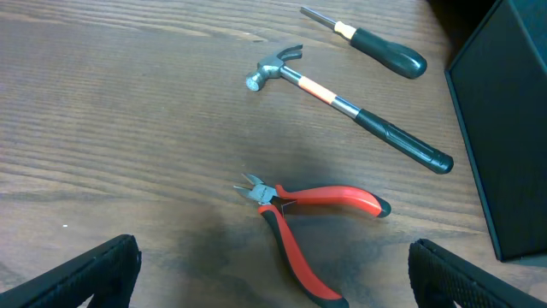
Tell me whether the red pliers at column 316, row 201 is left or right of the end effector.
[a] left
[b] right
b
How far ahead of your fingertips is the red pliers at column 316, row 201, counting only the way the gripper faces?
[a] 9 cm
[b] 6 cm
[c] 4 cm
a
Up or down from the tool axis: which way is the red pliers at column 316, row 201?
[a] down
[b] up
a
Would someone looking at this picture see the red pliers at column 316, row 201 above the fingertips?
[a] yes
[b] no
a
